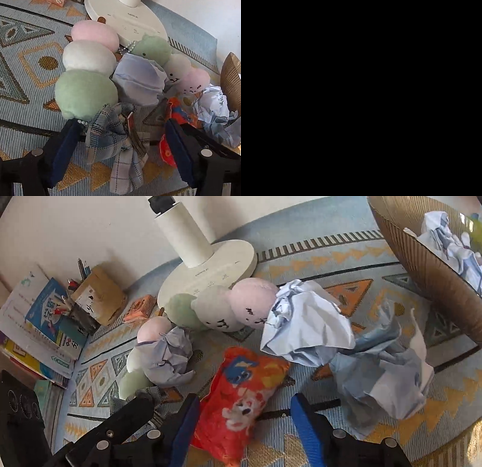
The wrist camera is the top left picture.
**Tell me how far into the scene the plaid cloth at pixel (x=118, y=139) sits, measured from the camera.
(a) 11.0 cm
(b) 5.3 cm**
(a) 11.0 cm

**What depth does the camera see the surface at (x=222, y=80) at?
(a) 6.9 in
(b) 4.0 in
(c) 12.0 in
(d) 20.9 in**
(c) 12.0 in

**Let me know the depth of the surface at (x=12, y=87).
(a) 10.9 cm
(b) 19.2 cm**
(a) 10.9 cm

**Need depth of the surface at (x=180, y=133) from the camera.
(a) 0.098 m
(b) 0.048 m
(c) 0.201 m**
(a) 0.098 m

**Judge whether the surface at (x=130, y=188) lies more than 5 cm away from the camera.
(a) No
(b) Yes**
(b) Yes

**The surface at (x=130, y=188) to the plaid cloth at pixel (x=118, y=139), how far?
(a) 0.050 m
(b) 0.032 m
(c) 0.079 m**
(a) 0.050 m

